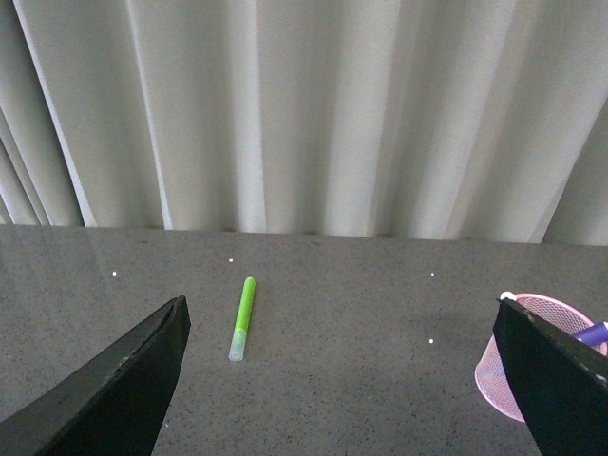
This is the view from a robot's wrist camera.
What distance separates the surface at (337,325) from the camera in m? -> ~0.480 metres
Give a pixel on a lime-green marker, and its distance along the optical axis in m. Not visible? Then just say missing. -> (242,317), 0.467 metres
I want to know how far the surface at (199,77) is from the camera. Give it in m. -> ~0.536 metres
